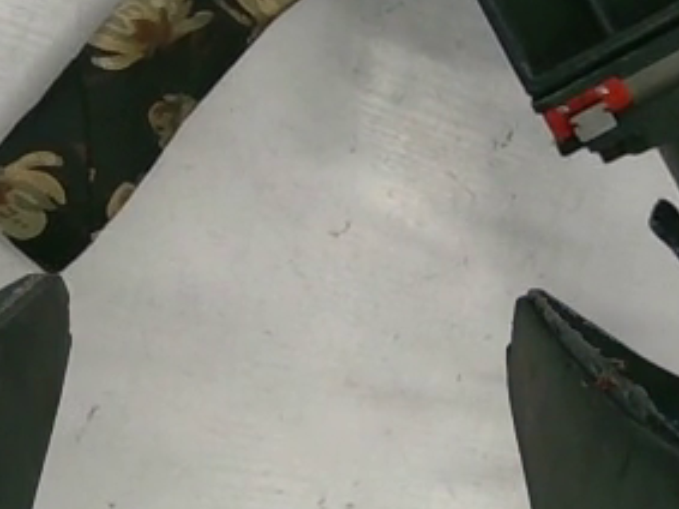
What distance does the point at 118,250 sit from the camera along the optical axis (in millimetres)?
280

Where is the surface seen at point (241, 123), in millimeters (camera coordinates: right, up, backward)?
(-31, 41, -295)

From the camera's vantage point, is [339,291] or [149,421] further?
[339,291]

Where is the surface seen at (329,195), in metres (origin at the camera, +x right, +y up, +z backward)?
(-0.003, 0.020, -0.318)

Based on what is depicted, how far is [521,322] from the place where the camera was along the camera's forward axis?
0.144 m

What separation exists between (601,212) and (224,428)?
0.184m

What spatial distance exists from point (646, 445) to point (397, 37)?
25.1cm

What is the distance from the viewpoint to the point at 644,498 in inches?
3.50

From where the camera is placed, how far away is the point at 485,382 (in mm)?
373

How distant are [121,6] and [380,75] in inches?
3.96

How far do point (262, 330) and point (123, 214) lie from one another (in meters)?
0.063

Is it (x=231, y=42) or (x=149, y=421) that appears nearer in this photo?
(x=231, y=42)

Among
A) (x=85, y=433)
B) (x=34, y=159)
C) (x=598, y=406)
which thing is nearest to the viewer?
(x=598, y=406)

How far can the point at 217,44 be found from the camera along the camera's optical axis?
0.862ft

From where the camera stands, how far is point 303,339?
1.057 feet

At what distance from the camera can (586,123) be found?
219 millimetres

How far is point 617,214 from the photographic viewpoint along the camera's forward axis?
15.77 inches

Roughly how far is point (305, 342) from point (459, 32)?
123mm

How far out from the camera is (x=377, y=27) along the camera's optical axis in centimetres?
31.7

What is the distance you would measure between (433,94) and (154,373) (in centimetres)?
13.7

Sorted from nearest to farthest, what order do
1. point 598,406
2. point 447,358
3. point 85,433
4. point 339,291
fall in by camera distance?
point 598,406 < point 85,433 < point 339,291 < point 447,358

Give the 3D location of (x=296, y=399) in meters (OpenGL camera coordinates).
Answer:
(-0.015, -0.049, -0.324)
